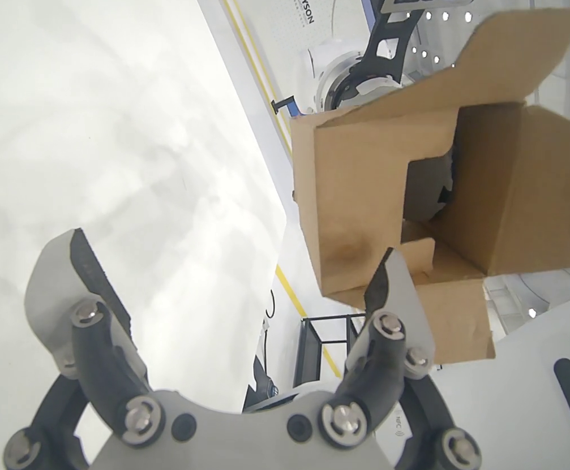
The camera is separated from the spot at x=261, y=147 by 95.1 inches.
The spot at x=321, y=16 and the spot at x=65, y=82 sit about 109.5 inches from each other.
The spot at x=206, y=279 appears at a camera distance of 14.7 inches.
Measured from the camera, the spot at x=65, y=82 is 8.7 inches away.
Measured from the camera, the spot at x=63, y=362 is 2.5 inches away.
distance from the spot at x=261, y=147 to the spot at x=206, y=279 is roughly 87.1 inches
